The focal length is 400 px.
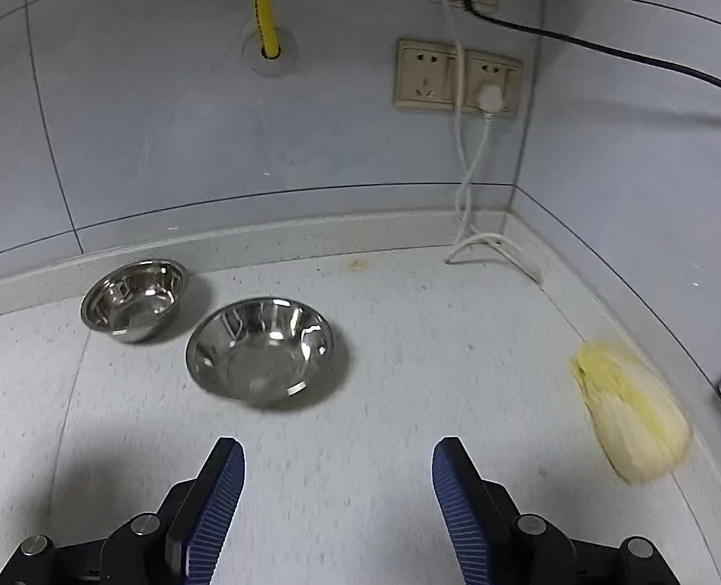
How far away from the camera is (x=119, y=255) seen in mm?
415

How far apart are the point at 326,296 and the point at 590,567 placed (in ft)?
1.270

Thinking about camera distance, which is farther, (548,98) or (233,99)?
(548,98)

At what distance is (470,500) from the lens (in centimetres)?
8.0

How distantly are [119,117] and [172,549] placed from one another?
426mm

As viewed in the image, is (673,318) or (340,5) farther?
(340,5)

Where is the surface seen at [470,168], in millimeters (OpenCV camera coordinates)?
(142, -162, 484)

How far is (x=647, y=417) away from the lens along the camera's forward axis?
10.11 inches

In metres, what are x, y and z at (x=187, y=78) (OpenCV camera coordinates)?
(-0.170, -0.226, 0.339)

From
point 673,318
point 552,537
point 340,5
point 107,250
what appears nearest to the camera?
point 552,537

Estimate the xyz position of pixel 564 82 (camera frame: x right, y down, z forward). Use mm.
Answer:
(245, -260, 385)

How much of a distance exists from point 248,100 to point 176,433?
1.093 ft

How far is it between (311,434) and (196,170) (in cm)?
30.8

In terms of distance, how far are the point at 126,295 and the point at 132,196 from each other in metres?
0.114

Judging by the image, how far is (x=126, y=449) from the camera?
26.5cm

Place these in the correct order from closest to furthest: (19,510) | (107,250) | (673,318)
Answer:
(19,510), (673,318), (107,250)

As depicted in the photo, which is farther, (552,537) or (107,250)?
(107,250)

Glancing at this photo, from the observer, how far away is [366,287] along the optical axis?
1.467 ft

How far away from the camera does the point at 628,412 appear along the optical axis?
270 mm

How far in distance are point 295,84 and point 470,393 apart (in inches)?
13.93

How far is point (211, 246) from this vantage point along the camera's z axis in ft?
1.463

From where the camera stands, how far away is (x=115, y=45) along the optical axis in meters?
0.288

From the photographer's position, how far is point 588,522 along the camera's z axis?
0.236 m
